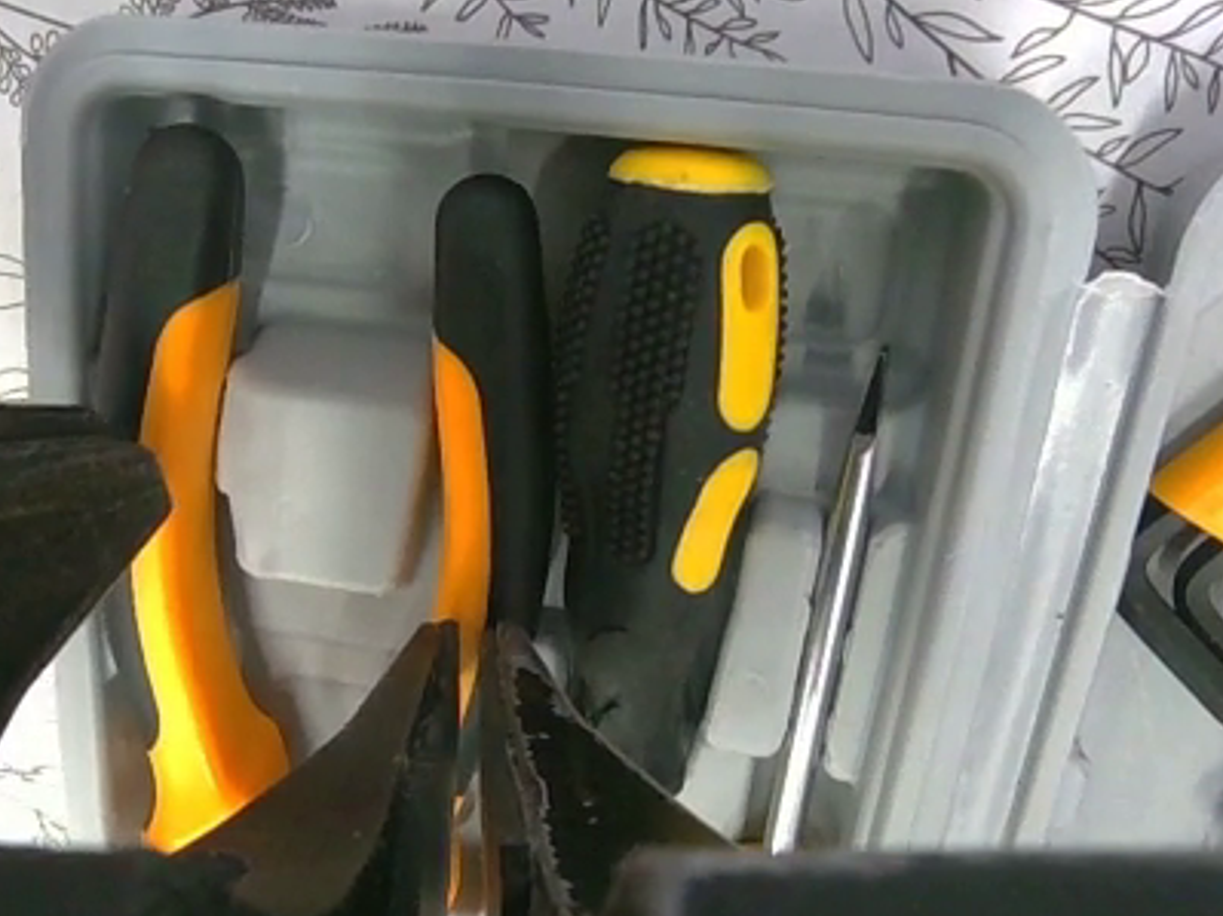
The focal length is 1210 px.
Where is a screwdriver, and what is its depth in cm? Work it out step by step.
Location: (669, 329)
Endpoints: (559, 461), (755, 472)
Span in pixels = √((755 - 559)² + (472 - 461)²) = 196 px
Actual span ≈ 2.2 cm
Distance from the camera = focal length · actual span / span in pixels = 1210 · 2.2 / 196 = 13.6 cm
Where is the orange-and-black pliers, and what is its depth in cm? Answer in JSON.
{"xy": [179, 237], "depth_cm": 13.8}
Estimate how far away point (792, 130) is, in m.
0.123
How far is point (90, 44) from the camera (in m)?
0.137
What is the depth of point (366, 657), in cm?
17.7
